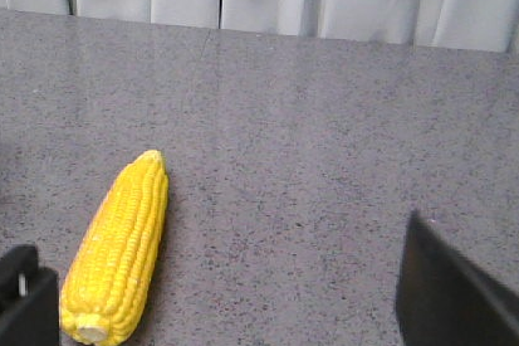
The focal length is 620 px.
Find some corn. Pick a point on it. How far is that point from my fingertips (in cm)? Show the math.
Where the fingertips would meet: pixel (228, 285), depth ≈ 11.7 cm
Corn: pixel (106, 287), depth ≈ 36.5 cm
Ahead = object depth − fingertip depth = 36.5 − 11.7 = 24.8 cm
Right of the fingertips ≈ -6.5 cm
Down from the fingertips ≈ 6.9 cm
Straight-line distance = √(ahead² + right² + down²) = √(24.8² + (-6.5)² + 6.9²) = 26.5 cm
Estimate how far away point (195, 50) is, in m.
0.738
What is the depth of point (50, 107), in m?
0.620
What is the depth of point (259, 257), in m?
0.452
